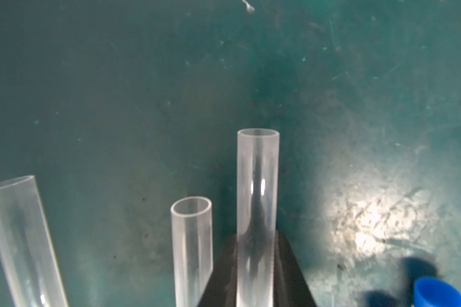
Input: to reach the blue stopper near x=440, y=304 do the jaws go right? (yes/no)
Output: yes
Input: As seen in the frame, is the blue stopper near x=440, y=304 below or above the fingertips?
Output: The blue stopper near x=440, y=304 appears below the fingertips in the frame.
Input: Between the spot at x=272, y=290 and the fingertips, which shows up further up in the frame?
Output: The fingertips are further up in the frame.
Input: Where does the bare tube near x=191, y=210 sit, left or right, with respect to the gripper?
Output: The bare tube near x=191, y=210? left.
